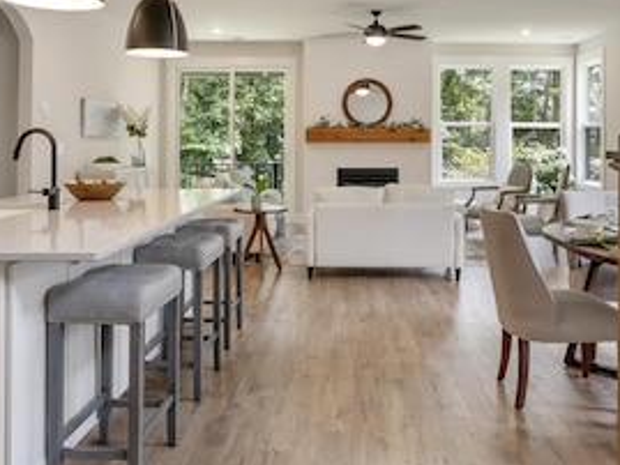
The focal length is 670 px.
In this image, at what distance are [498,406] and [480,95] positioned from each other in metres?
6.56

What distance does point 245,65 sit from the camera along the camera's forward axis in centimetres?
902

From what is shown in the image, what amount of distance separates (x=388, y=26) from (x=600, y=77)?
9.02ft

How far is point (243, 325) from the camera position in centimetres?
446

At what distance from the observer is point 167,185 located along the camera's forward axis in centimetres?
924

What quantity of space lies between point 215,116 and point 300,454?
277 inches

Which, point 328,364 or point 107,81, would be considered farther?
point 107,81

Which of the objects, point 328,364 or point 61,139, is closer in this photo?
point 328,364

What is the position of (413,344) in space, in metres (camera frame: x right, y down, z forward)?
(0.61, 0.63, 4.04)

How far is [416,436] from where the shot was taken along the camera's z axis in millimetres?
2839

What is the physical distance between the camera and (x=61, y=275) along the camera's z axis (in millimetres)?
2497

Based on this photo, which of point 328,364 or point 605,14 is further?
point 605,14

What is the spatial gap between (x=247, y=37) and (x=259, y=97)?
0.88 m

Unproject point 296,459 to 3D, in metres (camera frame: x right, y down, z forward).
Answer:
(-0.04, 0.82, 2.66)

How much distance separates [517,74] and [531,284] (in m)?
6.77

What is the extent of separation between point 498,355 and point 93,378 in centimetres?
212

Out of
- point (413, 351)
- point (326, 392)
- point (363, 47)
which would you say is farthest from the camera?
point (363, 47)

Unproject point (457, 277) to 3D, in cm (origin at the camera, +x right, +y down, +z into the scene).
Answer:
(125, 35, 571)

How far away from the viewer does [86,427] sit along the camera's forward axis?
2904mm

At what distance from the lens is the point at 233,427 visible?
295 centimetres

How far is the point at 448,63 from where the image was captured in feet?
29.1

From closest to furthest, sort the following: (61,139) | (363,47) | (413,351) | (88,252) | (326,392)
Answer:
(88,252) → (326,392) → (413,351) → (61,139) → (363,47)

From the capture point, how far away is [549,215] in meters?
7.06
